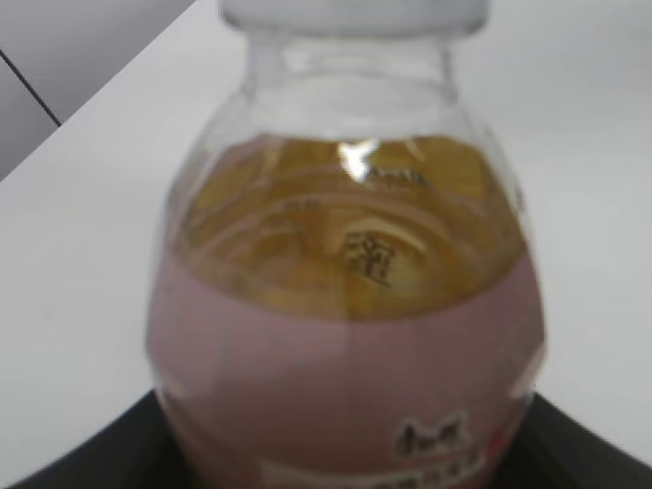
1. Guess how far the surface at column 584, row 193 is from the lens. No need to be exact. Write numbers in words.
eleven inches
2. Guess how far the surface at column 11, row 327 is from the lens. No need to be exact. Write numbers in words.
eleven inches
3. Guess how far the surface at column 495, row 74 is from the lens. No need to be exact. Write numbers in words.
fourteen inches
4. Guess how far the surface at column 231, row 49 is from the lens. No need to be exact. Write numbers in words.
seventeen inches
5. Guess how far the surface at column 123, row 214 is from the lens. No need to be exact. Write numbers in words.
thirteen inches
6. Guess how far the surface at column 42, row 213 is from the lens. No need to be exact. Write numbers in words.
fourteen inches
